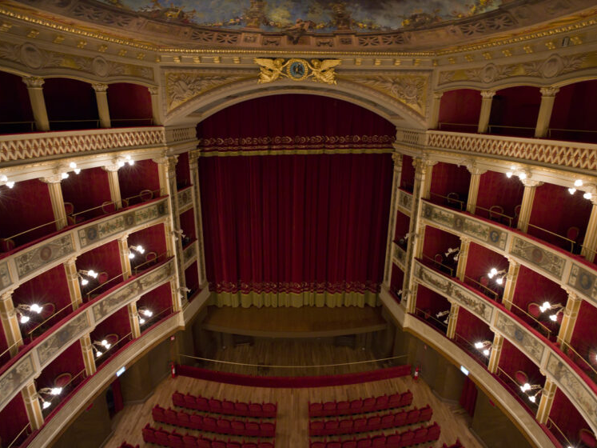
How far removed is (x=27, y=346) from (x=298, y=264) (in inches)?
367

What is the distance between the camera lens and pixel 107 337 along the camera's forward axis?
11.5 metres

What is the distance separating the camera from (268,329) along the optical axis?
1441 cm

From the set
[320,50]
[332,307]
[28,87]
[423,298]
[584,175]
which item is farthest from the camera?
[332,307]

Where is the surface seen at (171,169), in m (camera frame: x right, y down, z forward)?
(-4.02, -1.74, 12.10)

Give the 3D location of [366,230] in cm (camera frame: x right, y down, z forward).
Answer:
(276, 24, 1503)

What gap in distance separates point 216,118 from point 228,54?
3132mm

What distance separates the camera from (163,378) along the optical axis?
13787mm

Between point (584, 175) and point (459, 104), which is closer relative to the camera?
point (584, 175)

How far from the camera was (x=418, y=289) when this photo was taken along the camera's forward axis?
41.3 ft

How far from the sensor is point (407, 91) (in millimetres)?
11269

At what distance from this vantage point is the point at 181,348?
13.9 m

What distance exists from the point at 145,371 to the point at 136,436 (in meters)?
1.90

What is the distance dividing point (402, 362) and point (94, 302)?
34.5 ft

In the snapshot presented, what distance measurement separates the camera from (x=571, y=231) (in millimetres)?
8525

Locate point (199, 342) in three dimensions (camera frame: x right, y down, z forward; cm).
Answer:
(-390, 467, 1502)

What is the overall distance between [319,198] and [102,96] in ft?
25.9

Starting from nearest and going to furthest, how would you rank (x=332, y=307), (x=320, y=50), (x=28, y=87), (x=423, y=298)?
(x=28, y=87) < (x=320, y=50) < (x=423, y=298) < (x=332, y=307)

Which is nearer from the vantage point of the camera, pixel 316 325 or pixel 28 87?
pixel 28 87

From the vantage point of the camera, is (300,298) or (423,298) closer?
(423,298)

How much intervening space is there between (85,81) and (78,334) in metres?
6.31

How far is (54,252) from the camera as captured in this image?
29.2ft

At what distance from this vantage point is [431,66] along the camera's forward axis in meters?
10.9
